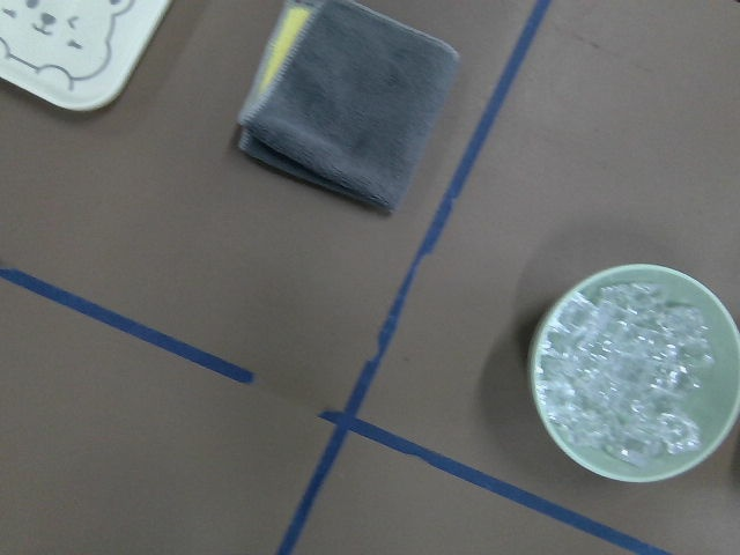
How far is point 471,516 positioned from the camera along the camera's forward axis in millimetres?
379

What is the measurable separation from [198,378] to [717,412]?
34.2 centimetres

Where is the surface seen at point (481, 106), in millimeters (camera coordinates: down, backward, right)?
(-123, -388, 80)

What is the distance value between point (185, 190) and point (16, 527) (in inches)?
10.20

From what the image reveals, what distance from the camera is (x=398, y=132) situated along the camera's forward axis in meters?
0.37

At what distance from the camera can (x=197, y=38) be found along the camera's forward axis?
0.38 metres

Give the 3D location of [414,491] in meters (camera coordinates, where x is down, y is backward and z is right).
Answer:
(0.153, -0.378, 0.030)

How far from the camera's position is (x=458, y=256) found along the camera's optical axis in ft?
1.26

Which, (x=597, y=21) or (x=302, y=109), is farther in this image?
(x=597, y=21)

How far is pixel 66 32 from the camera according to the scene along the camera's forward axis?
37.2 cm

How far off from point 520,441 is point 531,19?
1.007ft

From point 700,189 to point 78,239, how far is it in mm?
449

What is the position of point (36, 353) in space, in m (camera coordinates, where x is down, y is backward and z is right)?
(0.053, -0.368, -0.231)

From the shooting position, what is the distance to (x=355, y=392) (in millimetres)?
378

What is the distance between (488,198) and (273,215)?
15.5 centimetres

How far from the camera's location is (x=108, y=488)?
0.37 m

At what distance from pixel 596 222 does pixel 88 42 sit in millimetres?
383

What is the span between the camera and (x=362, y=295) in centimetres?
38.0

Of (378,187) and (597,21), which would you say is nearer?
(378,187)

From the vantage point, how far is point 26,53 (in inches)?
14.59
